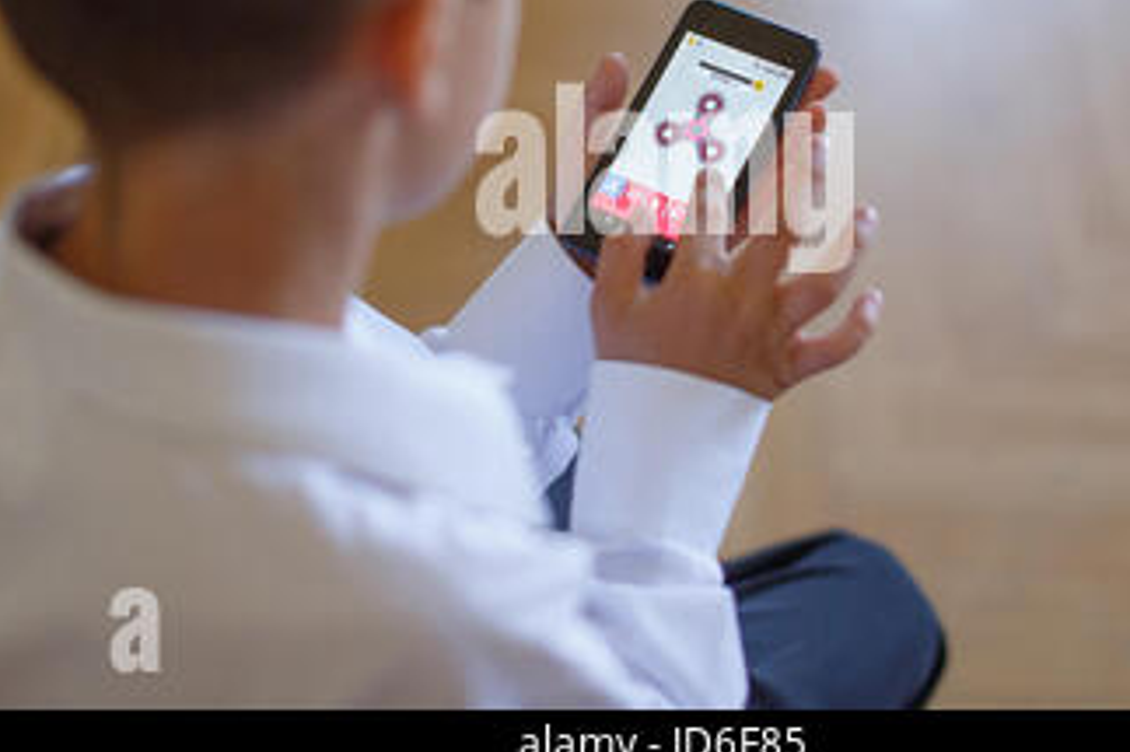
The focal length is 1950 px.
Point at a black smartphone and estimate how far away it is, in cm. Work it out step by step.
Position in the image: (694, 124)
Edge pixels: (585, 260), (774, 26)
Span in the image = sqrt((774 - 585)^2 + (260 - 26)^2) = 301 px
Actual span ≈ 11.8 cm
Depth = focal length * actual span / span in the image = 1950 * 11.8 / 301 = 76.4 cm
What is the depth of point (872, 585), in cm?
77.3
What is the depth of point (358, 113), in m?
0.533
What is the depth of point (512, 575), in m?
0.533
